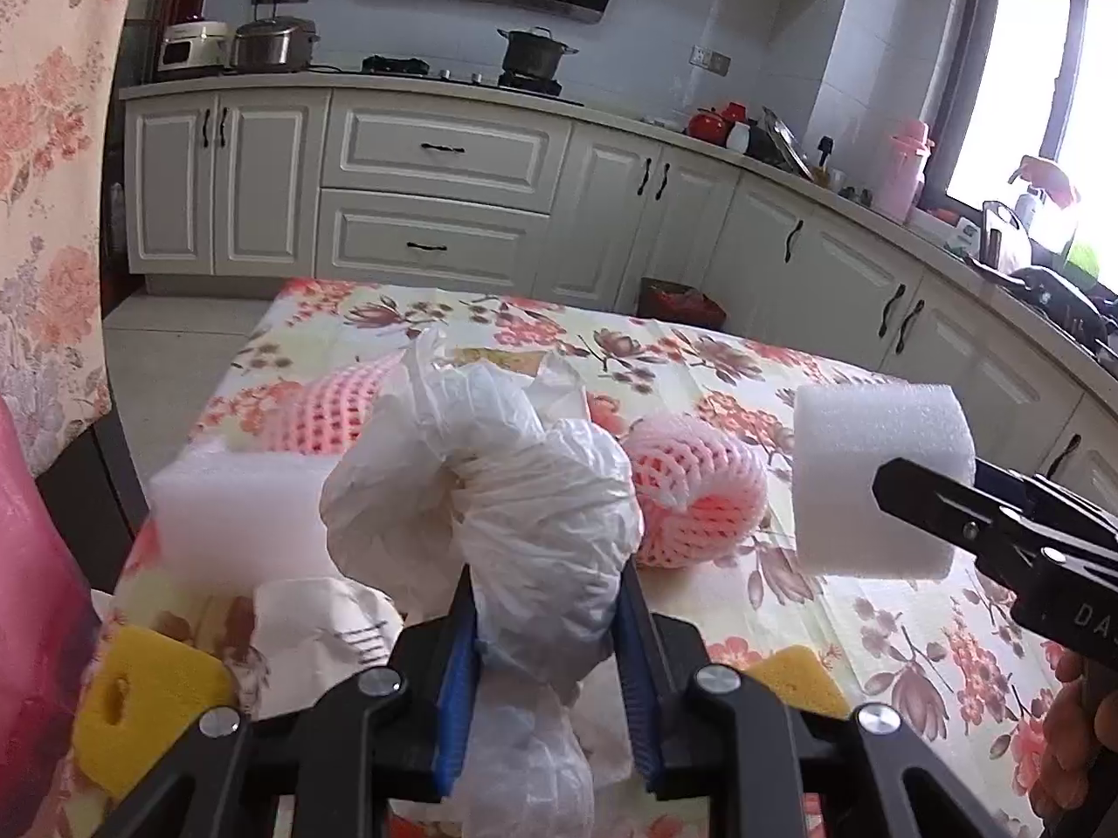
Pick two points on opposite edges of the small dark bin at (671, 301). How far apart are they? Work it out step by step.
Physical size ≈ 28.8 cm
Edge pixels: (638, 296), (725, 311)
Apparent size = √((725 − 638)² + (311 − 296)²) = 88 px
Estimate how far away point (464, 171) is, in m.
1.478
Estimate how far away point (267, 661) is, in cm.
15.6
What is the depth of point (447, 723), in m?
0.074
